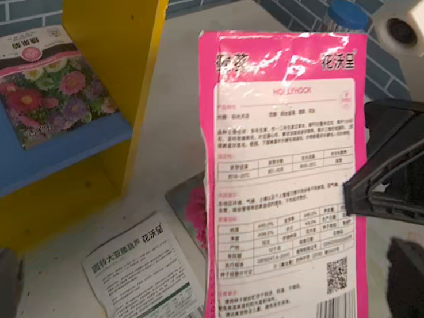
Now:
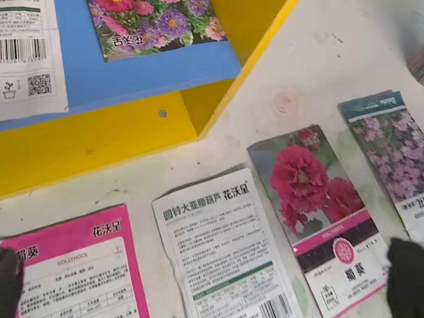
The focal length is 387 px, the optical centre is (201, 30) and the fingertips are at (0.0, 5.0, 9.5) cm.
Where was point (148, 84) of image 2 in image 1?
[60, 158]
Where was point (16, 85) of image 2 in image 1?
out of view
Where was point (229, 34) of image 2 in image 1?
[120, 106]
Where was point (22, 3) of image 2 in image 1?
out of view
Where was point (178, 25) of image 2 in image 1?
[79, 109]
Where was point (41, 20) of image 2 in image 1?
out of view
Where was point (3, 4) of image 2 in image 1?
out of view
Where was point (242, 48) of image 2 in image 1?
[130, 115]
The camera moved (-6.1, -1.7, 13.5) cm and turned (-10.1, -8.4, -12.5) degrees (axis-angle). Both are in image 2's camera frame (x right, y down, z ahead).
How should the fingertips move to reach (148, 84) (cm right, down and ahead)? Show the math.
In image 1: (60, 158)
Lens distortion: small
With the camera's turn undone = (60, 158) rotated by (10.1, 8.4, 12.5) degrees = (110, 58)
Disparity in x = 110 - 148 = -38 px
Pixels from centre = 110 - 201 = -91 px
Depth = (focal length * move right - pixels from centre * move ahead) / disparity = (387 * (-6.1) - (-91) * 13.5) / (-38) = (-2360.7 - (-1228.5)) / (-38) = -1132.2 / (-38) = 29.8 cm
Right of the camera ~ -4.1 cm
Down from the camera ~ 3.9 cm
From the fingertips = (right, down, depth) - fingertips = (-4.1, 3.9, 29.8) - (0.0, 5.0, 9.5) = (-4.1, -1.1, 20.3) cm
Is that point where the fingertips would close? no
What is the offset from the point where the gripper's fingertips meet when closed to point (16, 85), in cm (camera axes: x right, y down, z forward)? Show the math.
In image 1: out of view, so can't triangulate
Depth by eye ~ 26.4 cm
Right of the camera ~ -12.6 cm
Down from the camera ~ 3.5 cm
From the fingertips = (right, down, depth) - fingertips = (-12.6, 3.5, 26.4) - (0.0, 5.0, 9.5) = (-12.6, -1.5, 16.9) cm
Is that point where the fingertips would close? no
